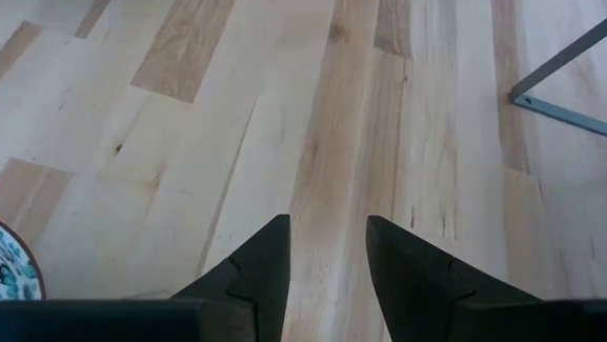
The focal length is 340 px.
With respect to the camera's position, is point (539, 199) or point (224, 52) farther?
point (539, 199)

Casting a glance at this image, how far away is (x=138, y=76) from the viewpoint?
0.25 m

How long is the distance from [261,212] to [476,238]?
0.548 feet

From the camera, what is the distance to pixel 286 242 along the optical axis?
0.09 meters

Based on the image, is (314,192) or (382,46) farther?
(382,46)

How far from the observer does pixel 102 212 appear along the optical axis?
0.677 feet

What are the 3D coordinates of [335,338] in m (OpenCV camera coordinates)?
(0.019, 0.104, 0.212)

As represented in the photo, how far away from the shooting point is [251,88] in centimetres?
26.7

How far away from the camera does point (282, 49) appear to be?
0.29 metres

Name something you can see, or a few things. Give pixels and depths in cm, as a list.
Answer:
- grey rack leg [570,55]: 27.8 cm

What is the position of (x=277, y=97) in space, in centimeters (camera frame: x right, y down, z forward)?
(-2.1, -5.8, 27.0)

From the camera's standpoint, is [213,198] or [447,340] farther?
[213,198]

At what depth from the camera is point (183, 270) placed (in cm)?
20.5

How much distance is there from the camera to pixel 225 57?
0.27 metres

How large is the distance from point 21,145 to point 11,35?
3.53 inches

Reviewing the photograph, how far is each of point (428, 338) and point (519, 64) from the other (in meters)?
0.38

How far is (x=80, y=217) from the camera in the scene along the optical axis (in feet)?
0.66

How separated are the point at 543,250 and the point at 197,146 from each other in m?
0.28
